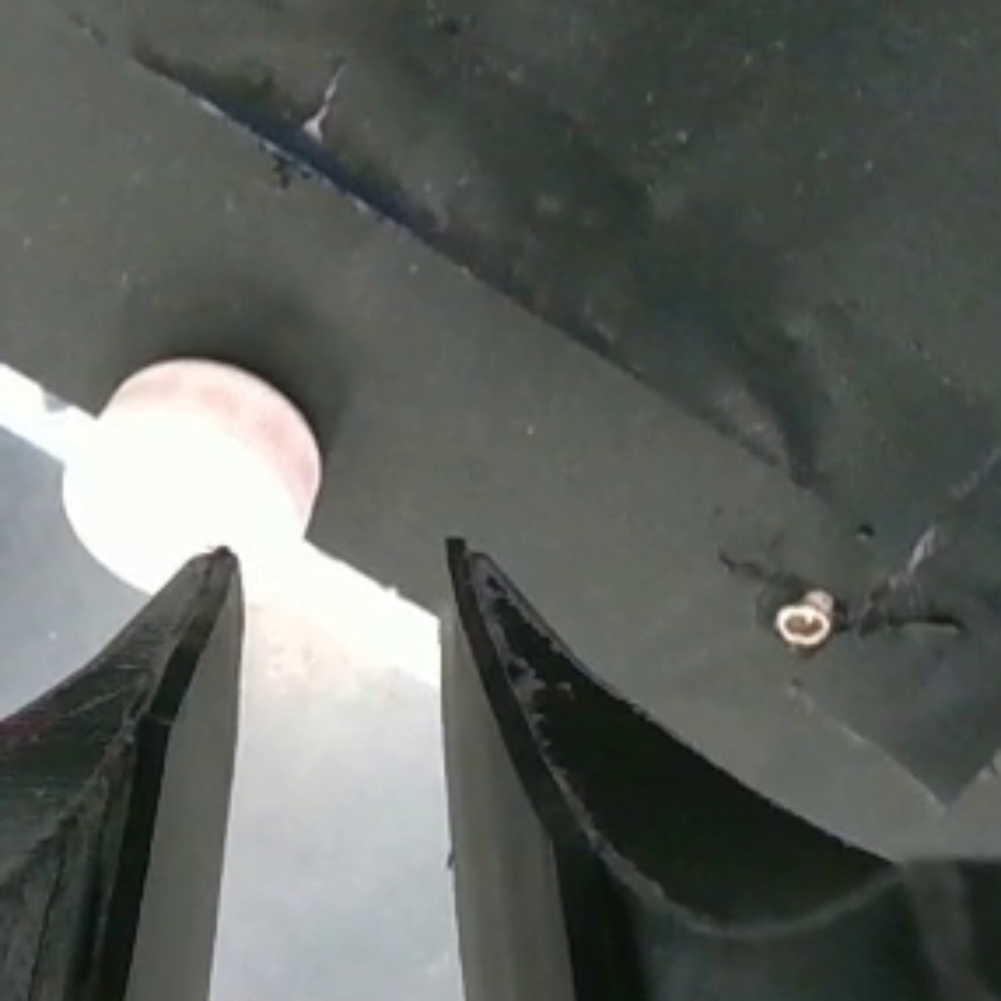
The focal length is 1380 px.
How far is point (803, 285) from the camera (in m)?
0.15
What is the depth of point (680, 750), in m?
0.09
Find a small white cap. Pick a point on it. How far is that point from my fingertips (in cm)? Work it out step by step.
Where the fingertips would meet: pixel (339, 576), depth ≈ 14.9 cm
Small white cap: pixel (201, 463), depth ≈ 16.6 cm
Forward = object depth − fingertip depth = 16.6 − 14.9 = 1.7 cm
Right of the fingertips ≈ -1.7 cm
Down from the fingertips ≈ -1.1 cm
Straight-line distance = √(forward² + right² + down²) = √(1.7² + (-1.7)² + (-1.1)²) = 2.6 cm
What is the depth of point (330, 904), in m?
0.25
